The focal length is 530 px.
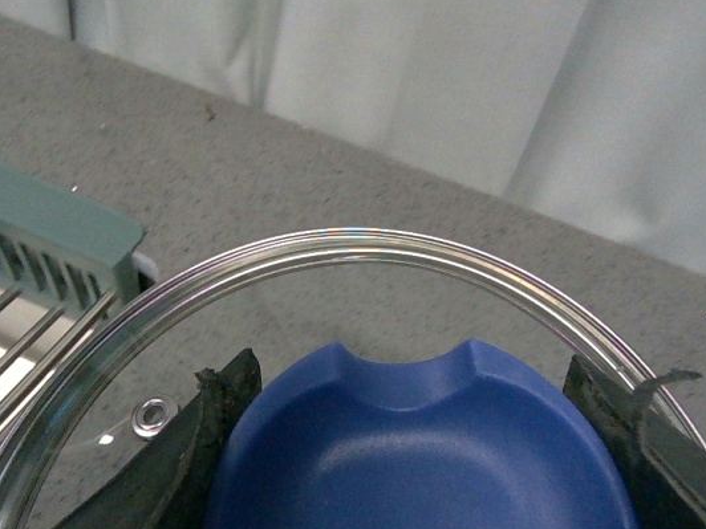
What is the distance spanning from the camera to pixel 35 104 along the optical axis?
398 mm

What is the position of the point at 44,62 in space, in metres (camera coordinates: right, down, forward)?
(-0.252, -0.165, 0.436)

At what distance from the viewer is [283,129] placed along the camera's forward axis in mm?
420

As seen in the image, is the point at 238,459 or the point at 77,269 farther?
the point at 77,269

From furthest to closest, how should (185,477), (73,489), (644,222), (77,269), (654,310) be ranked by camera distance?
(644,222) > (654,310) > (77,269) > (73,489) > (185,477)

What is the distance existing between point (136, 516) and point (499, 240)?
1.111 ft

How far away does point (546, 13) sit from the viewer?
31.1cm

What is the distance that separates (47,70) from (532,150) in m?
0.39

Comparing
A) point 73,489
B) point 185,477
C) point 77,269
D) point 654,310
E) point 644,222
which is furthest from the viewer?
point 644,222

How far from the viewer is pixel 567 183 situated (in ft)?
1.29

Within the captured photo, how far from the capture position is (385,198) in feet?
1.25

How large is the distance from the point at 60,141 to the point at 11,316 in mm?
125

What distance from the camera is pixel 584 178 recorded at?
1.265ft

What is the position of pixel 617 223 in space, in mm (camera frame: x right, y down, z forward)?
(199, -31, 394)

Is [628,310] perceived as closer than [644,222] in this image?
Yes

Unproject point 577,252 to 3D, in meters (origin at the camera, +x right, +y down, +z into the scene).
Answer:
(0.161, -0.008, 0.377)

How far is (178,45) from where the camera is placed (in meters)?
0.42

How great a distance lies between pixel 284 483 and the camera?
0.250ft

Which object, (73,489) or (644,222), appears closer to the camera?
(73,489)

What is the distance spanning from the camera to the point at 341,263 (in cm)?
14.8

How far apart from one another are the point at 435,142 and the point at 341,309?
160mm

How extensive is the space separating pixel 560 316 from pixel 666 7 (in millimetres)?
259

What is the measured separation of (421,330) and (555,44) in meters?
0.19
